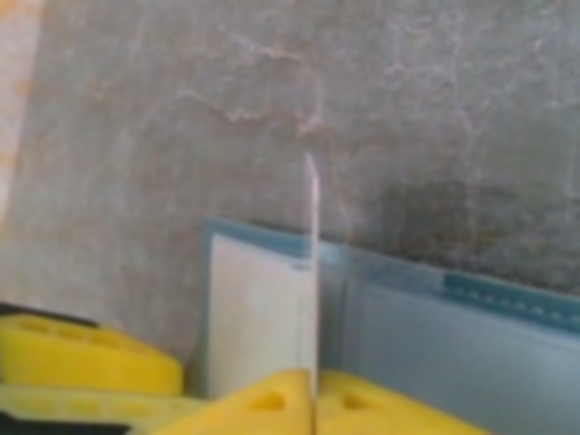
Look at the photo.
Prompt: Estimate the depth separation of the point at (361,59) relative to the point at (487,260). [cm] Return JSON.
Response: {"result_cm": 3.4}

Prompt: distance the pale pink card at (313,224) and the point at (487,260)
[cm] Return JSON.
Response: {"result_cm": 5.0}

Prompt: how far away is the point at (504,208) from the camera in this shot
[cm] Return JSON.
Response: {"result_cm": 11.0}

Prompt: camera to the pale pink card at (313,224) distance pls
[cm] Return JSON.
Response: {"result_cm": 15.2}

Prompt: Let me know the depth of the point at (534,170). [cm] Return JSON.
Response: {"result_cm": 10.6}

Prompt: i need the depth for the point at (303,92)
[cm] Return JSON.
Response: {"result_cm": 16.7}

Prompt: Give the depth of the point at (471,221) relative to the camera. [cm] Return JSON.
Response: {"result_cm": 11.6}

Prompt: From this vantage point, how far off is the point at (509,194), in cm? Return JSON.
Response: {"result_cm": 11.0}

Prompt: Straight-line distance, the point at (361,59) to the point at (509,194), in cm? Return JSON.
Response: {"result_cm": 5.6}

